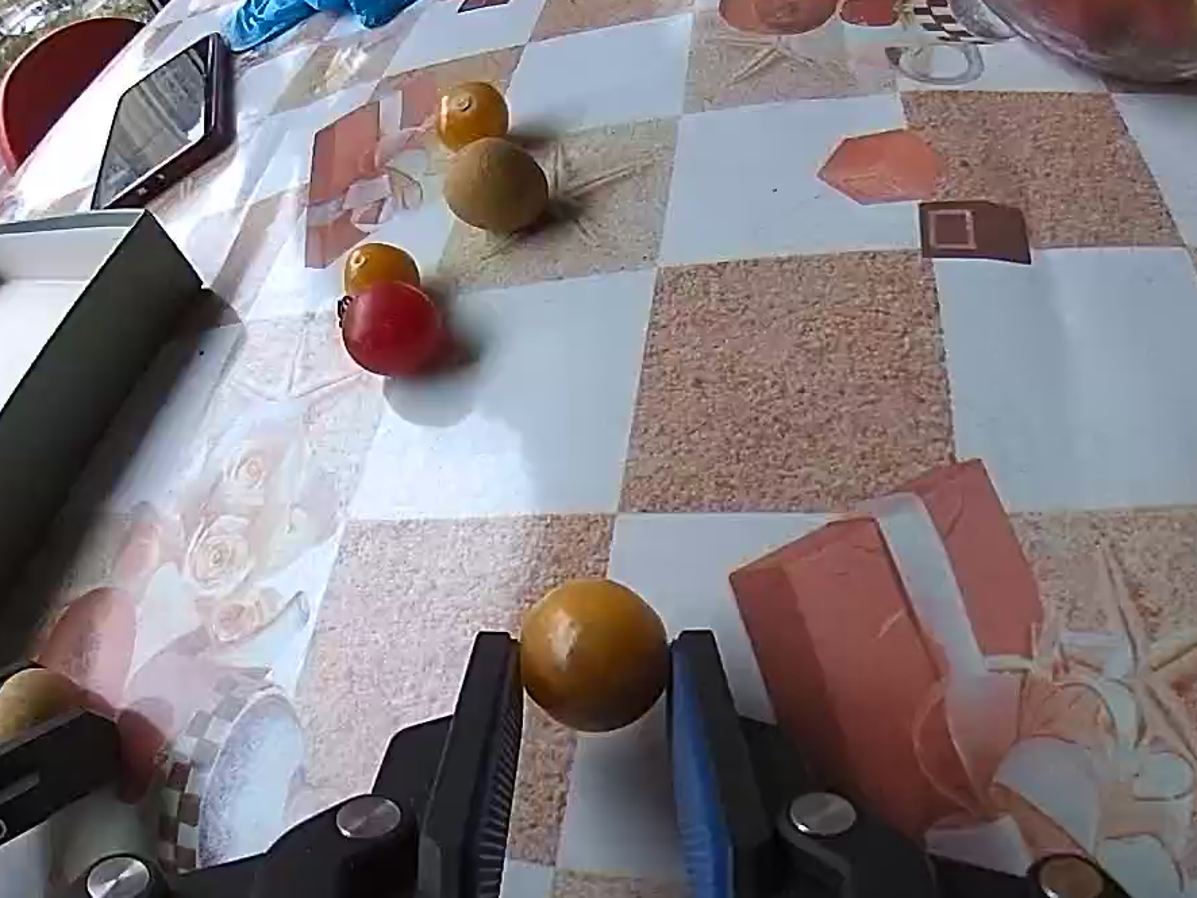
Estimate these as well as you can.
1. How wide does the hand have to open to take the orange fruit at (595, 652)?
0.8 inches
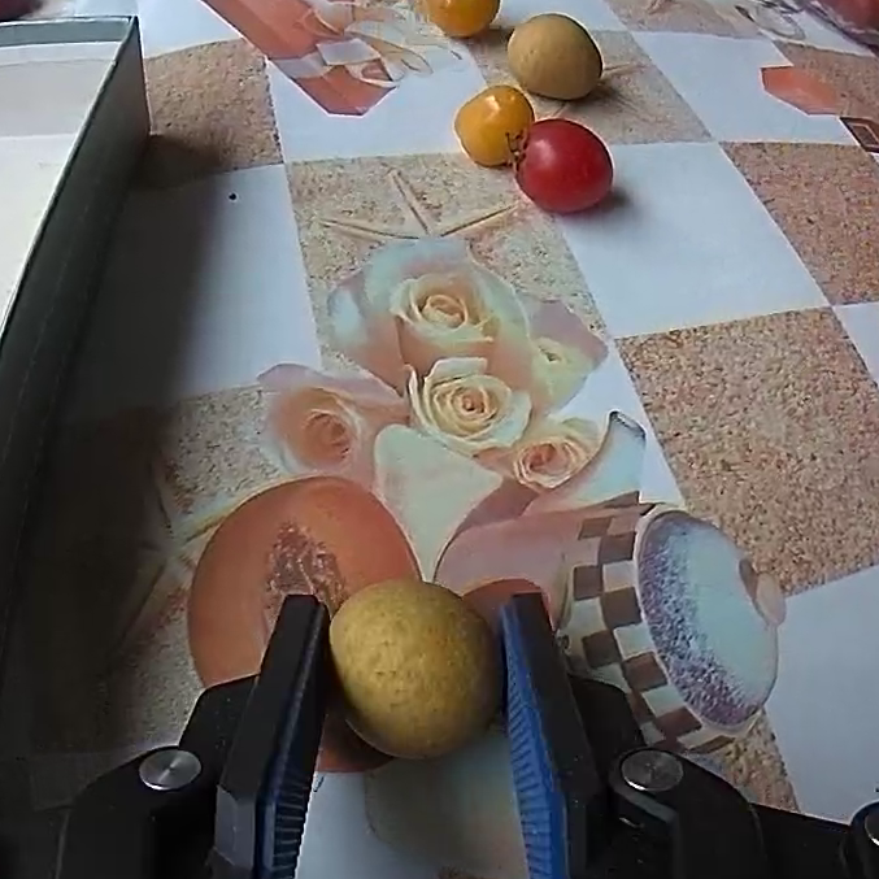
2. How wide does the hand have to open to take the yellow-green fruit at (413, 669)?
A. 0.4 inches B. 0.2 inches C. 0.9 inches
C. 0.9 inches
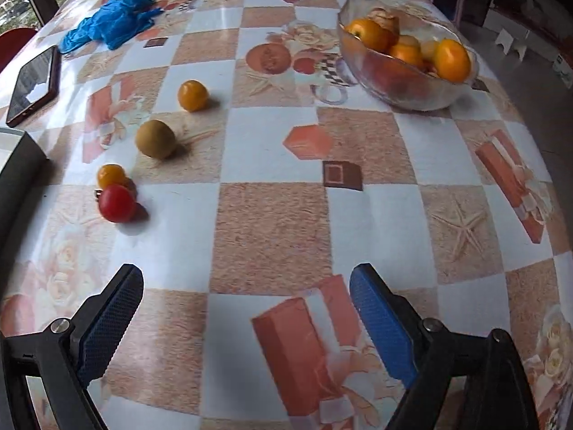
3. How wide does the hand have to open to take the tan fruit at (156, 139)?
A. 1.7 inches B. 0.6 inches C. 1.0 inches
C. 1.0 inches
